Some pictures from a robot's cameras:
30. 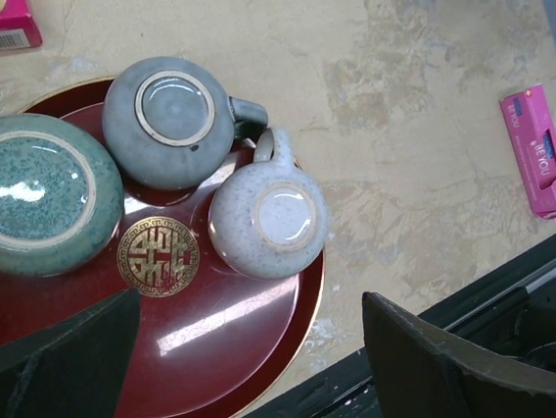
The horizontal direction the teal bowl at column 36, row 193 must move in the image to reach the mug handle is right.
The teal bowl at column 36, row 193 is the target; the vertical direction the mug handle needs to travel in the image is down.
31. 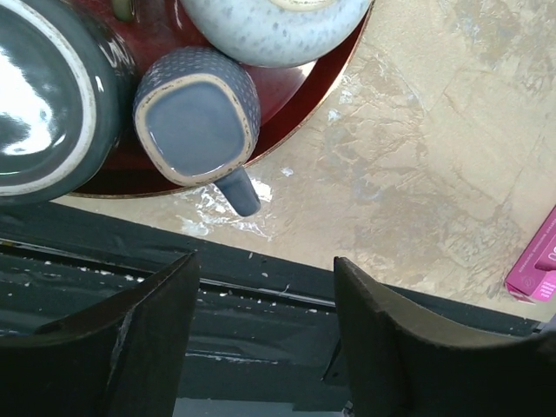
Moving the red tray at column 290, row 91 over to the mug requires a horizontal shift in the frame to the left.
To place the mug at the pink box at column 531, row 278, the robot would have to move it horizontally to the right in the image.
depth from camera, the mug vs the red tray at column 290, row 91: closer
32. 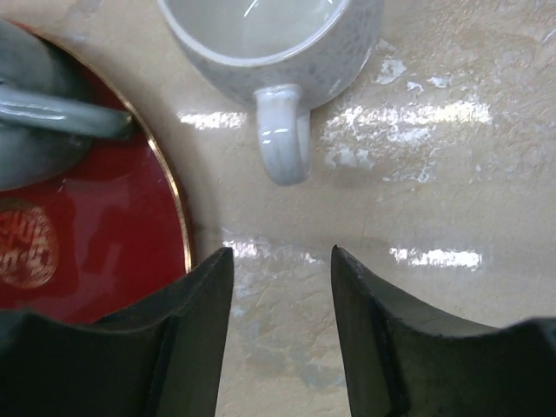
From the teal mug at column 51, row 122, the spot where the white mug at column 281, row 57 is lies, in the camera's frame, 11 centimeters to the right, 1 centimeter up and 4 centimeters back.
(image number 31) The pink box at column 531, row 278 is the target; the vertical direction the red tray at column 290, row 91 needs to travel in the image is down.
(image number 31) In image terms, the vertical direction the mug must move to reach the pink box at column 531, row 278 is down.
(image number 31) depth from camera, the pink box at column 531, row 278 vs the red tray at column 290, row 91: farther
